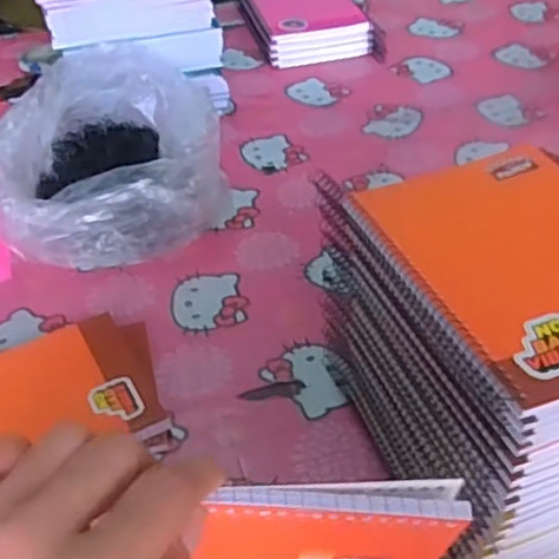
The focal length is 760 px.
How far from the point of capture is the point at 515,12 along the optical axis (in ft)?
4.149

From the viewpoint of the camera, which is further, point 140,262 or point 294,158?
point 294,158

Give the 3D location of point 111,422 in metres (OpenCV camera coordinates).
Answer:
(-0.137, 0.116, 0.622)

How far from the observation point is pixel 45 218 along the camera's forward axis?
750mm

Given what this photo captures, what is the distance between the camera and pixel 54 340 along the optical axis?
2.293ft

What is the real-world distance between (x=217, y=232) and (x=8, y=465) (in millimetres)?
593

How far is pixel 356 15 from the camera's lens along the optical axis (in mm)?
1129

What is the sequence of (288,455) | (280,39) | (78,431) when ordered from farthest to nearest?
(280,39) → (288,455) → (78,431)

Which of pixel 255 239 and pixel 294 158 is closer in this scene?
pixel 255 239

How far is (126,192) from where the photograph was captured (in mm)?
744

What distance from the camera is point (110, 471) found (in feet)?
0.818

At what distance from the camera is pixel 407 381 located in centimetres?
51.4

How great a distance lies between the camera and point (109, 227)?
767 millimetres

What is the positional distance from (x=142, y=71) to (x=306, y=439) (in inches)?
19.20

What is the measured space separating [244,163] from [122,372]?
370 mm

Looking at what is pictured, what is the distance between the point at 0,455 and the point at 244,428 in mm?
392

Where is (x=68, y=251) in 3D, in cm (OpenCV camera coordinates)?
(-21.5, -2.8, 77.6)

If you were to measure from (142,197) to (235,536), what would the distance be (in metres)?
0.435

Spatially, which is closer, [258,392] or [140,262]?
[258,392]

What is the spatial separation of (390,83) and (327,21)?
0.137m

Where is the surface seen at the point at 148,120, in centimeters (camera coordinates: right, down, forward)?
(-15.2, -18.4, 87.4)

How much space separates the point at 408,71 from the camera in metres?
1.109

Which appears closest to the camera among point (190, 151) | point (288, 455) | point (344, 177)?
point (288, 455)
